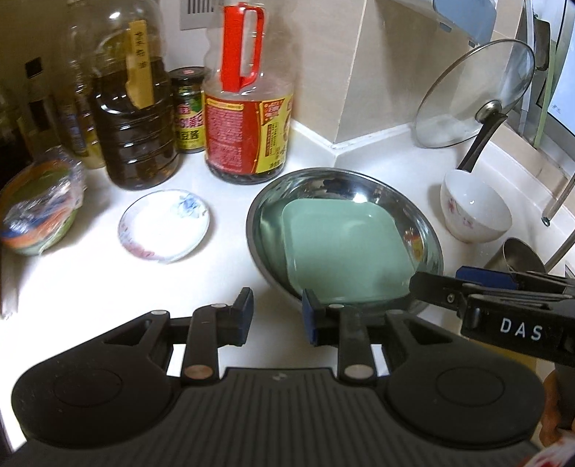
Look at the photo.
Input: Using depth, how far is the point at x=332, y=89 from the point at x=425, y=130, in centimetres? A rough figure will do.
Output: The point at x=332, y=89 and the point at x=425, y=130 sit about 29 cm from each other.
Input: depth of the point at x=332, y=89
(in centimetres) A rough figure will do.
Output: Measured from the camera, the point at x=332, y=89 is 30 cm away.
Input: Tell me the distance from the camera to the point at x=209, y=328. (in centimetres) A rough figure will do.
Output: Looking through the camera, the point at x=209, y=328 is about 8 cm away.
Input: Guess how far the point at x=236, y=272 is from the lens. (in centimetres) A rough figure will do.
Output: Looking through the camera, the point at x=236, y=272 is about 27 cm away.
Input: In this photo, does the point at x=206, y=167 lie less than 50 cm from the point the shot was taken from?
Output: Yes.
